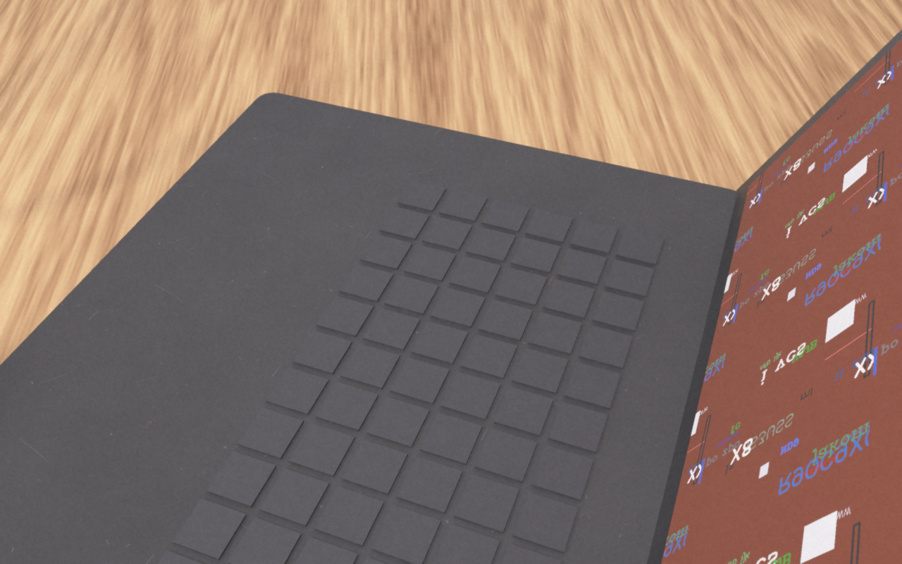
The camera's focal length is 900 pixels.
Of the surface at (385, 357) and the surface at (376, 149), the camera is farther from the surface at (376, 149).
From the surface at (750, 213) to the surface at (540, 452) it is 13.7 centimeters.
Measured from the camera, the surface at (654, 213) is 37.9 centimeters away.
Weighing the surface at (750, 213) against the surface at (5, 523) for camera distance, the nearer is the surface at (5, 523).
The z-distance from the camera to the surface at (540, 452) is 29.3 centimeters.
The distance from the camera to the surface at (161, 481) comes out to 28.7 centimeters.
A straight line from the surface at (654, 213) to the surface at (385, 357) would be 13.5 centimeters long.
